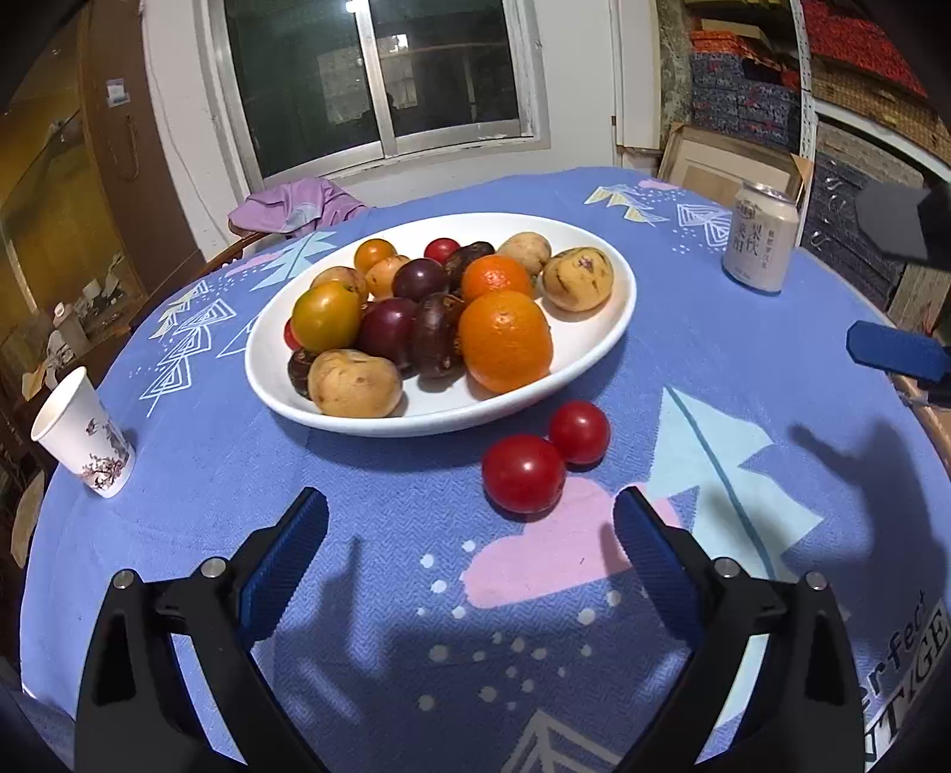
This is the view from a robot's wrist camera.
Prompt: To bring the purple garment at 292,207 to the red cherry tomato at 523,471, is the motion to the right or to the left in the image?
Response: right

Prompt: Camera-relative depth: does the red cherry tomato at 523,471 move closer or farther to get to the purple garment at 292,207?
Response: farther

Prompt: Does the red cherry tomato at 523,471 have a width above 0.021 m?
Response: yes

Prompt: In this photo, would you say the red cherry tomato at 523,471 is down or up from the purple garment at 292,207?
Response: down

